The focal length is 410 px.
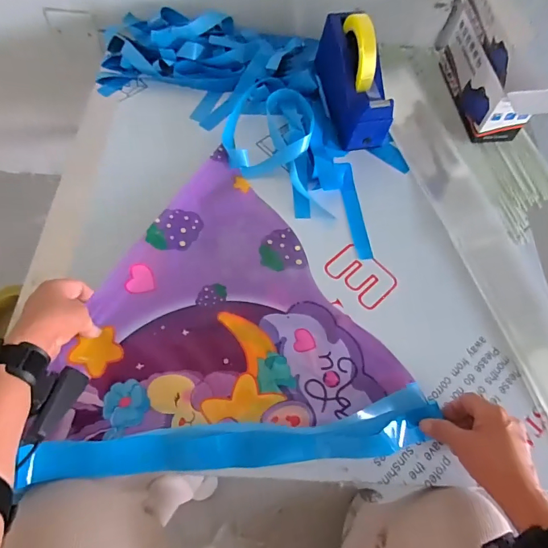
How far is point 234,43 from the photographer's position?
2.382 ft

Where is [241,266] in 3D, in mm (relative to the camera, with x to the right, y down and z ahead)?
(-46, -11, 571)

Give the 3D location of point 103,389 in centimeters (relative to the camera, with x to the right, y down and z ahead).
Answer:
(-20.1, 13.6, 47.5)

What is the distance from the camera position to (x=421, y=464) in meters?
0.463

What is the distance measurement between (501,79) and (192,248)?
518 mm

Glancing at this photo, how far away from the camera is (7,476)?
30.7cm

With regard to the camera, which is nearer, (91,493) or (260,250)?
(91,493)

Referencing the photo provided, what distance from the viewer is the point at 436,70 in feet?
2.552

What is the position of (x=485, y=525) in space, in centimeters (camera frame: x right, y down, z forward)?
(21.1, 25.2, 40.2)

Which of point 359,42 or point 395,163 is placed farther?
point 395,163

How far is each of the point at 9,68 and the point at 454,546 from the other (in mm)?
1785

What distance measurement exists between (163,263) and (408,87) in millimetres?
575

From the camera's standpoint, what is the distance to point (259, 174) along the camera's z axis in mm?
644

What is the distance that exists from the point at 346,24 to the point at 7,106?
141.7 centimetres

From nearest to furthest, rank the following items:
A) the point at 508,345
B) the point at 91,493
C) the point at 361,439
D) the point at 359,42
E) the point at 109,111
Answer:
the point at 91,493
the point at 361,439
the point at 508,345
the point at 359,42
the point at 109,111

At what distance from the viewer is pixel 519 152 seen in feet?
2.303

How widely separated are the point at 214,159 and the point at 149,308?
0.264 meters

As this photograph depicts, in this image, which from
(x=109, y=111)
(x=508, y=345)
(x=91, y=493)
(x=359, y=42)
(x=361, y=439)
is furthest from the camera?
(x=109, y=111)

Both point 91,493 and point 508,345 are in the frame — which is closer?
point 91,493

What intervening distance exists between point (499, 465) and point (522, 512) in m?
0.041

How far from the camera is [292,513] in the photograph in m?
0.816

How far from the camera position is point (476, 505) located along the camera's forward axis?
16.67 inches

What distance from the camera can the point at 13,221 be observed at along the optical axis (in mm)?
1220
